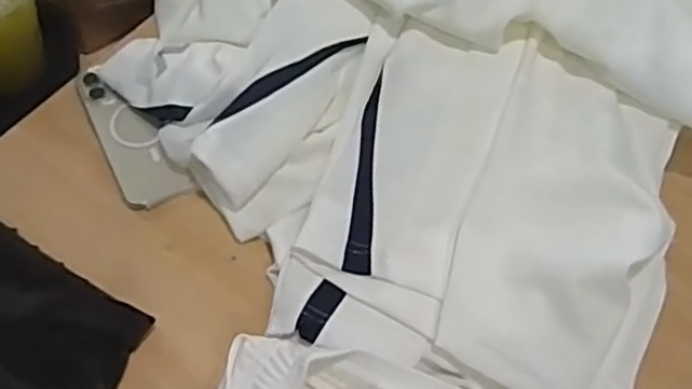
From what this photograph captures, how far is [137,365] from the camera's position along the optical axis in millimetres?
525

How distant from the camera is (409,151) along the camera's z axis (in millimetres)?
560

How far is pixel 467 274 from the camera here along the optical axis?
1.739ft

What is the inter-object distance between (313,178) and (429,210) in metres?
0.099

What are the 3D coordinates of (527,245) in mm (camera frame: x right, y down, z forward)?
(132, 35, 527)

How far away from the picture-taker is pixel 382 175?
1.833 ft

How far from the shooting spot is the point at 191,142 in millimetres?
557

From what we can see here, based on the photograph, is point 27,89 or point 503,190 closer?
point 503,190

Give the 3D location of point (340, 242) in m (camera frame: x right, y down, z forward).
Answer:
(-0.006, 0.036, 0.546)

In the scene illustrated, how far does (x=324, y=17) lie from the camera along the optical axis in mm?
585

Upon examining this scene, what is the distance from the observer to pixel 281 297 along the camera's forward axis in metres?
0.535

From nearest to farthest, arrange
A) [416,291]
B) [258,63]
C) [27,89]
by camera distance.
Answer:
[416,291], [258,63], [27,89]

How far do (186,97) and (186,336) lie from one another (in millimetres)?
199

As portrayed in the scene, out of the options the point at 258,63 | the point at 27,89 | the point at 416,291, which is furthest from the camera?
the point at 27,89

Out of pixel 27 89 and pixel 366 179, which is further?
pixel 27 89

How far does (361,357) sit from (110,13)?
0.433 meters

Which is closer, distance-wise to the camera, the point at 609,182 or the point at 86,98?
the point at 609,182

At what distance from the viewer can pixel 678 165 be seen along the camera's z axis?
2.220 ft

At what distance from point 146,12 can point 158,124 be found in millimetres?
157

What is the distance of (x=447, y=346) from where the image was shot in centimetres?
50.8

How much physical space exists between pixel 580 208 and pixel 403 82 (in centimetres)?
16.6

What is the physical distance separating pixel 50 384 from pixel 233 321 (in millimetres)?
138

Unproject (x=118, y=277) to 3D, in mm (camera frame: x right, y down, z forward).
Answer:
(-185, 66, 552)
